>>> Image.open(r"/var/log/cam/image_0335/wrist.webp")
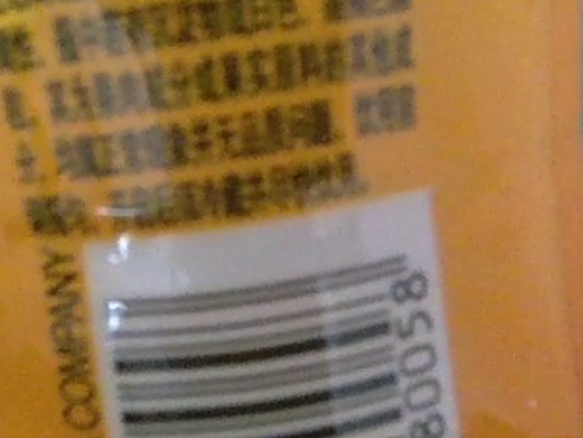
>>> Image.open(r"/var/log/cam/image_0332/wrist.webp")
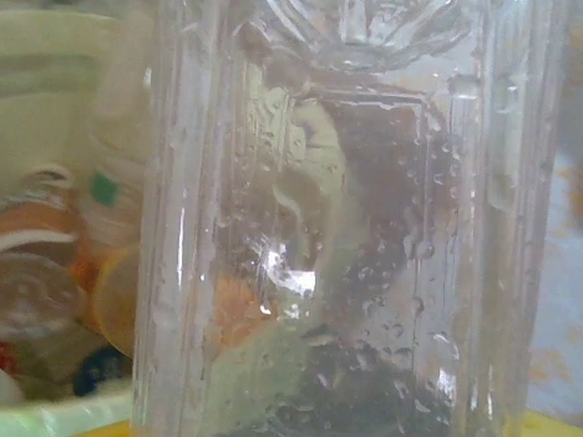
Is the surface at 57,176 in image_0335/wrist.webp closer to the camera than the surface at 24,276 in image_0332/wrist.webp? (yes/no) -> Yes.
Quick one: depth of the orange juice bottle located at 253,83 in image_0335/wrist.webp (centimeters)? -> ~4.6 centimeters.
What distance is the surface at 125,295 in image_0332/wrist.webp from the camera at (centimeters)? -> ~24.7 centimeters.
